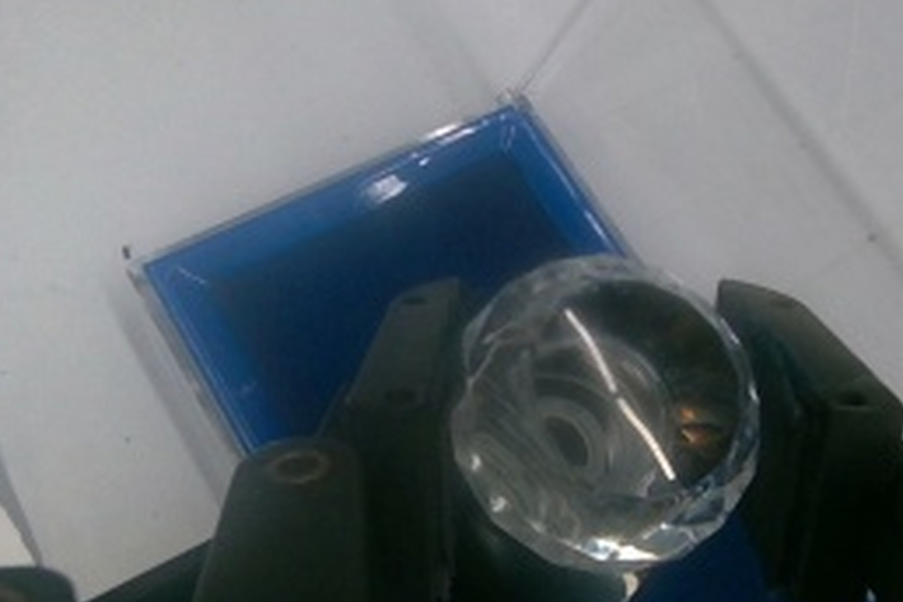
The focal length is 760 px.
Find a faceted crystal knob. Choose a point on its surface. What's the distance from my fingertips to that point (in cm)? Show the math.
Where the fingertips would meet: at (587, 370), depth ≈ 11.2 cm
Faceted crystal knob: at (603, 418), depth ≈ 8.9 cm
Forward = object depth − fingertip depth = 8.9 − 11.2 = -2.3 cm
Right of the fingertips ≈ 0.0 cm
Down from the fingertips ≈ 0.4 cm
Total distance = √(forward² + right² + down²) = √((-2.3)² + 0.0² + 0.4²) = 2.3 cm
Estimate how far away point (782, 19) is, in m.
0.214
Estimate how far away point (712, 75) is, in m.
0.201
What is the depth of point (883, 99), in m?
0.213
